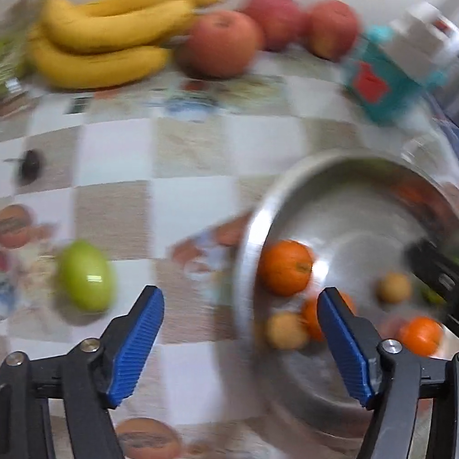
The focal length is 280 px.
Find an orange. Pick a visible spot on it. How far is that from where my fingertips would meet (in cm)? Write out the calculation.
Where the fingertips would meet: pixel (237, 288), depth ≈ 13.1 cm
Orange: pixel (284, 268), depth ≈ 16.6 cm
Ahead = object depth - fingertip depth = 16.6 - 13.1 = 3.5 cm
Right of the fingertips ≈ 2.9 cm
Down from the fingertips ≈ -0.3 cm
Distance = sqrt(ahead^2 + right^2 + down^2) = sqrt(3.5^2 + 2.9^2 + (-0.3)^2) = 4.6 cm
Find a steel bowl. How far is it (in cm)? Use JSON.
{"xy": [357, 206], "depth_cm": 21.8}
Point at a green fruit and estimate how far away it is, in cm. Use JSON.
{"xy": [86, 276], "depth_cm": 14.6}
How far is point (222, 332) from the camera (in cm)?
17.6
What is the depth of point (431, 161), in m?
0.256
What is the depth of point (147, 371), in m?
0.160
